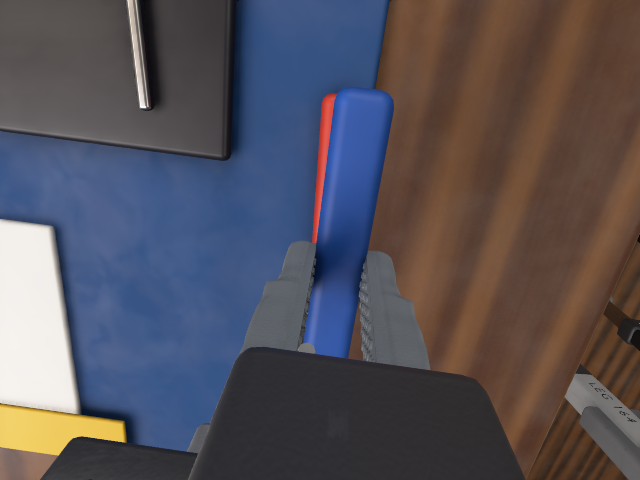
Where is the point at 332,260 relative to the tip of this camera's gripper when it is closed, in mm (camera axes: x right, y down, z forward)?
(-3, -2, -13)

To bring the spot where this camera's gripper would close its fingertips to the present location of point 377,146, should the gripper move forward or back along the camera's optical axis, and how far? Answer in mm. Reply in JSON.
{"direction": "back", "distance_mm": 30}

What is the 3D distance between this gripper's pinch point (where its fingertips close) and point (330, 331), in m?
0.029

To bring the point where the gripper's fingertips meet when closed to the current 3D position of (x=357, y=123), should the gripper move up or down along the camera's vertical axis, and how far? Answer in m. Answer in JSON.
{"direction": "up", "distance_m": 0.050}

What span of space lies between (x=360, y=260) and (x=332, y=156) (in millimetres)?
42

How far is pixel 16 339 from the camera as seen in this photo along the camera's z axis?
11.88 inches

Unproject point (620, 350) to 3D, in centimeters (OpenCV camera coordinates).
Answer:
(86.8, 31.9, 114.2)

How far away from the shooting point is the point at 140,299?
288 millimetres

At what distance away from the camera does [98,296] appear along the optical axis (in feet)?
0.950

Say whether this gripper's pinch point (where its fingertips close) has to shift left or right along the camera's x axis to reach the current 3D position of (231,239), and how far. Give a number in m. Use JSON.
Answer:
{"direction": "left", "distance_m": 0.067}

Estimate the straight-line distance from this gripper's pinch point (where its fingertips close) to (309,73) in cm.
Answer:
11.9

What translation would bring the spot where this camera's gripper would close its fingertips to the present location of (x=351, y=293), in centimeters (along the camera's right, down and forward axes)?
(0.5, 1.2, -0.7)

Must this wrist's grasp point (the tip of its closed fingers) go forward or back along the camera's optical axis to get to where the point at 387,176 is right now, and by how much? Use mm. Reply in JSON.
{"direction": "forward", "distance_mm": 83}

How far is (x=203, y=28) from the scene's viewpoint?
0.210 meters

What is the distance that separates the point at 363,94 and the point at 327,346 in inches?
4.06

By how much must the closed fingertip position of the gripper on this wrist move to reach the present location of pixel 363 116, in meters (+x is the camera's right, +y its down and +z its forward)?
(0.007, -0.052, -0.034)

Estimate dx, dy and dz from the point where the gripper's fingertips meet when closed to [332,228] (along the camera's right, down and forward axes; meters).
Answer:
(-0.003, -0.015, -0.018)

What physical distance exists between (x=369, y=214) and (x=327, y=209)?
0.016m

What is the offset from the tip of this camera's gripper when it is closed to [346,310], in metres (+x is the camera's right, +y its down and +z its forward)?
(0.003, 0.019, -0.004)

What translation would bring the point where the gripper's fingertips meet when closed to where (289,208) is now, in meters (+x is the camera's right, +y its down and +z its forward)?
(-0.028, -0.030, 0.087)
